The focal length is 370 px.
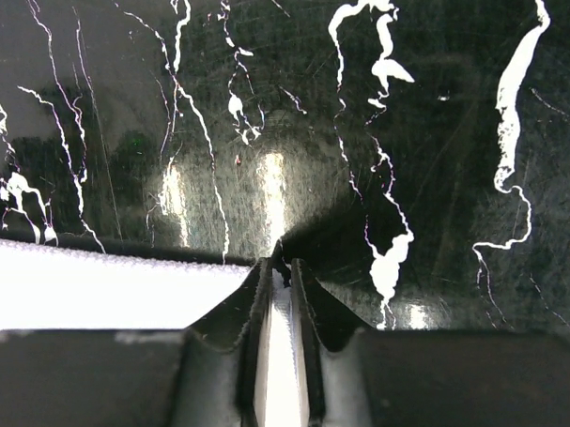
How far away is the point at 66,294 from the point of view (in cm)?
19.2

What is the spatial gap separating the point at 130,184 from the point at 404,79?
0.405 ft

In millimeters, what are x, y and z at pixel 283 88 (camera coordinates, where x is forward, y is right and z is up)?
(133, -1, 45)

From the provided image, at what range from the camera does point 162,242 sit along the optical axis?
6.74 inches

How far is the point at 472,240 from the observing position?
127 mm

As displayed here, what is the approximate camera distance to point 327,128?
132 mm

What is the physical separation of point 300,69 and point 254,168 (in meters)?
0.040

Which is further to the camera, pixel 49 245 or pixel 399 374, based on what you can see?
pixel 49 245

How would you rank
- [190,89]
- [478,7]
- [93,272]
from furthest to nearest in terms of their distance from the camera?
[93,272]
[190,89]
[478,7]

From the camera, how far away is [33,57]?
0.165 m

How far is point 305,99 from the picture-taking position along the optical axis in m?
0.131

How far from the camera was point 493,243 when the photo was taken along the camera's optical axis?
125 millimetres

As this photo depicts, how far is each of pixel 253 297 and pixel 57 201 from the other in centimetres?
13.7

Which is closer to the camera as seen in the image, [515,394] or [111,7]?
[515,394]

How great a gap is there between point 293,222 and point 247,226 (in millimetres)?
21

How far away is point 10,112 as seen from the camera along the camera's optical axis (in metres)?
0.179

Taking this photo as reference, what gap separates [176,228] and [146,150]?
3.6 centimetres

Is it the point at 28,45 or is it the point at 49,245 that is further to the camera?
the point at 49,245

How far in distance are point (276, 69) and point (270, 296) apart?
0.280 feet

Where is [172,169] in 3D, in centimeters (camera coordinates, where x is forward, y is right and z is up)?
(15.8, -4.8, 1.9)

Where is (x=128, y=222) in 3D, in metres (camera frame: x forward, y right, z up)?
(0.175, -0.075, -0.004)

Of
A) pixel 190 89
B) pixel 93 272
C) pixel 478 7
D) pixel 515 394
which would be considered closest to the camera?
pixel 515 394

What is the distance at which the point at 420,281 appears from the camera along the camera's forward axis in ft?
0.449
